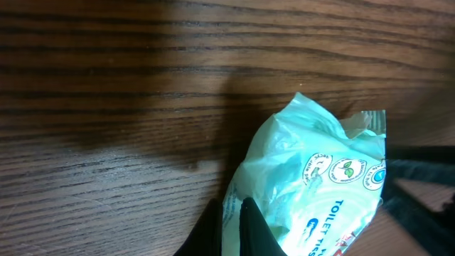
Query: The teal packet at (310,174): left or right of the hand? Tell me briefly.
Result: Should be right.
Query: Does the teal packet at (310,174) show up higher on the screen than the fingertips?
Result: Yes.
